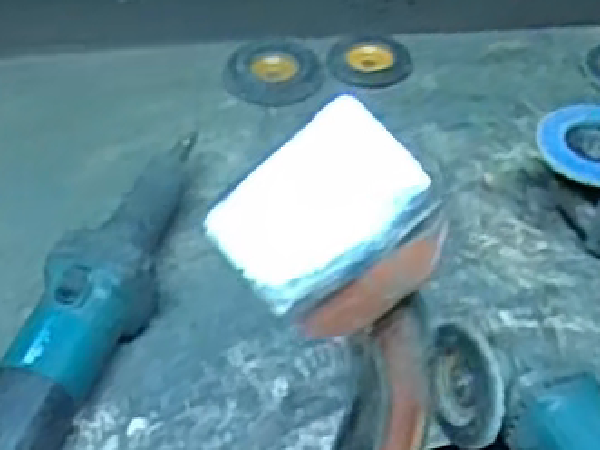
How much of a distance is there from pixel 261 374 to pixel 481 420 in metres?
0.169

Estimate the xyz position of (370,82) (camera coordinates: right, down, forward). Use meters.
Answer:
(0.069, -0.139, 1.090)

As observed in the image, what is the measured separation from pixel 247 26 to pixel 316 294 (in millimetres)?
1929

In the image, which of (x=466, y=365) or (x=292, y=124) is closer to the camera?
(x=466, y=365)

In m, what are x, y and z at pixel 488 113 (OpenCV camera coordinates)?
(0.180, -0.106, 1.062)

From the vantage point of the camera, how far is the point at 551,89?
1086 millimetres

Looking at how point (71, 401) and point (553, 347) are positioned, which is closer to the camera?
point (71, 401)

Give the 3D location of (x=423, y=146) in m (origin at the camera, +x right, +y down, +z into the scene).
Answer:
(0.115, -0.073, 1.040)

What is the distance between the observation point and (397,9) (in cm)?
206.8

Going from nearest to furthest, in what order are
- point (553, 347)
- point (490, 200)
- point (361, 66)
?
point (553, 347), point (490, 200), point (361, 66)

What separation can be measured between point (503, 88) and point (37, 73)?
451mm

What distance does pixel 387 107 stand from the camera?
1.066 metres

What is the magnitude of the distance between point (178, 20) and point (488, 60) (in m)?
1.112

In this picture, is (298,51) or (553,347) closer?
(553,347)

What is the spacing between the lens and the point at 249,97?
1.068m

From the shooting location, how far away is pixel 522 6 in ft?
7.046

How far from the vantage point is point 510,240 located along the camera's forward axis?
945mm

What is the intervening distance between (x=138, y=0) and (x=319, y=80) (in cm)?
112.1

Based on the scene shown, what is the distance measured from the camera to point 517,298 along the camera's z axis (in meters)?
0.902

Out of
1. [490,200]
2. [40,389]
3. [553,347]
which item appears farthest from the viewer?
[490,200]

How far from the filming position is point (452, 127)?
1.050 metres

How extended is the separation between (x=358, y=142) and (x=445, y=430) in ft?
2.015

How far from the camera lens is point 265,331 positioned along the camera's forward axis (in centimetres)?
86.6
